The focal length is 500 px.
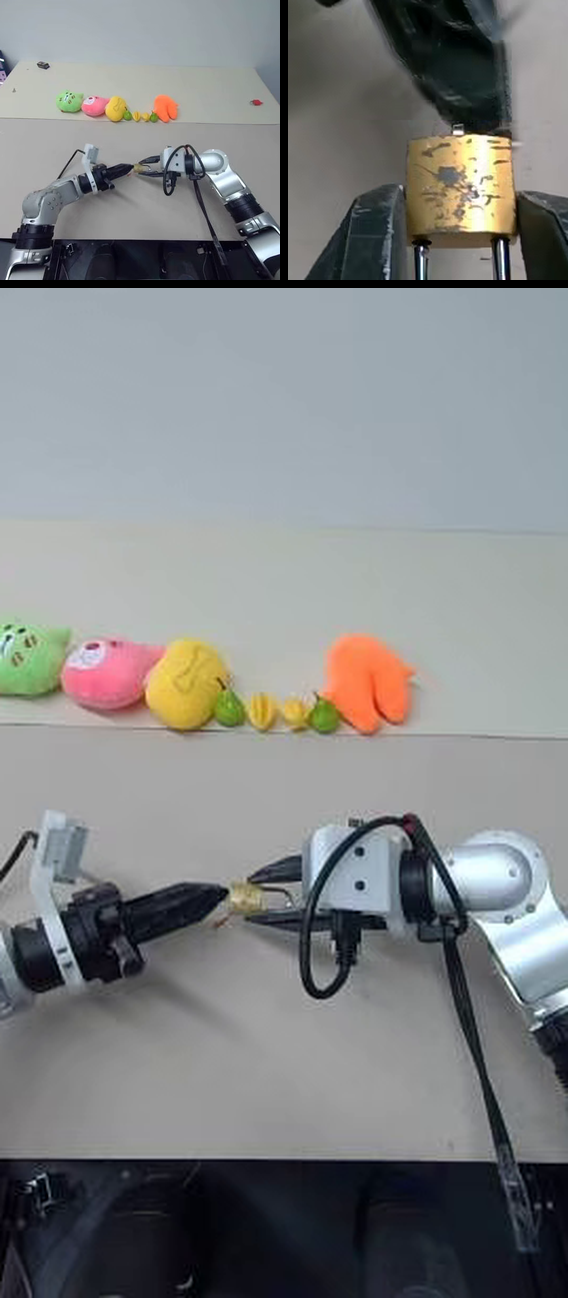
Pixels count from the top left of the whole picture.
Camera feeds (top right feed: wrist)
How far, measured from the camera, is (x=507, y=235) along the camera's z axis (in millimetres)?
98

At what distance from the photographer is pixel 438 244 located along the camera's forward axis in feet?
0.341

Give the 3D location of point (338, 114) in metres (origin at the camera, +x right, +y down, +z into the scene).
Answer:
(-0.032, -0.009, 0.179)

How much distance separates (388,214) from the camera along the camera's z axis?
0.085 metres

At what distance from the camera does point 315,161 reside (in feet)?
0.535

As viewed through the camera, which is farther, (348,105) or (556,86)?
(556,86)

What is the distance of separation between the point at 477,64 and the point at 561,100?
0.132m

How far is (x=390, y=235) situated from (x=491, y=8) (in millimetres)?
63

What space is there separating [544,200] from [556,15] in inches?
8.54

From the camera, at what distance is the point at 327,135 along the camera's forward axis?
0.563 feet

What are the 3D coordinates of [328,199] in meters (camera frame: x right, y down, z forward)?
(-0.032, 0.019, 0.156)

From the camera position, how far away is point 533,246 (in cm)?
9.2

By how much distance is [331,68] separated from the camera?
192mm

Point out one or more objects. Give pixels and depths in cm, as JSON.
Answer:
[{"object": "brass padlock", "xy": [461, 193], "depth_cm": 9.8}]

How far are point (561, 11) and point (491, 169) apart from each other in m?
0.217

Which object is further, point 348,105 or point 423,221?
point 348,105

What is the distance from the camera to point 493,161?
10.2cm
